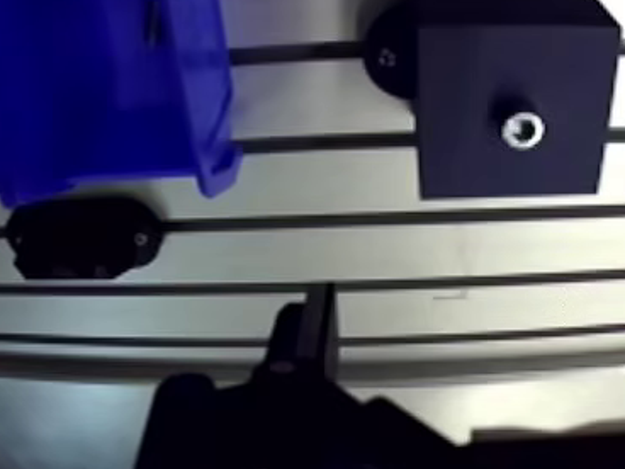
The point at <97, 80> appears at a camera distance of 0.31 m.
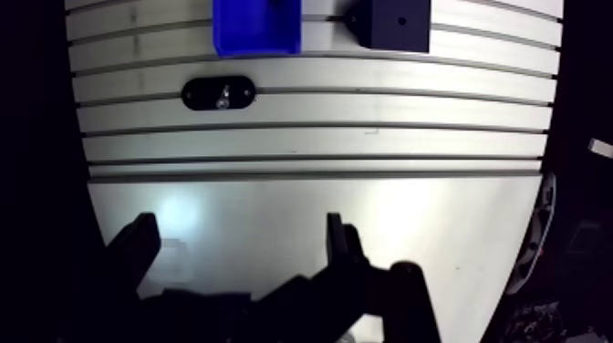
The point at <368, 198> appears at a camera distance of 0.54 m.
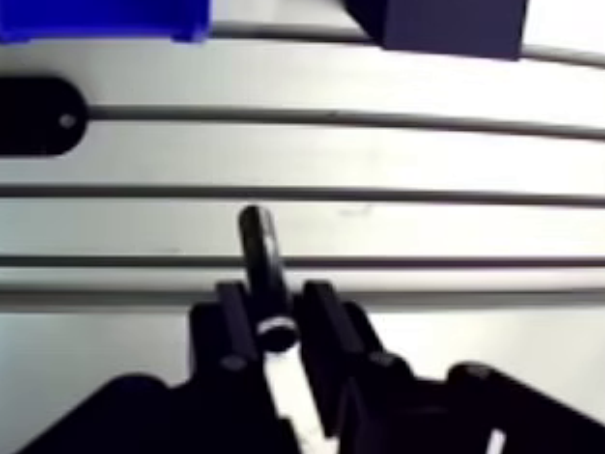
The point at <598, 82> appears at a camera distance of 0.45 m.
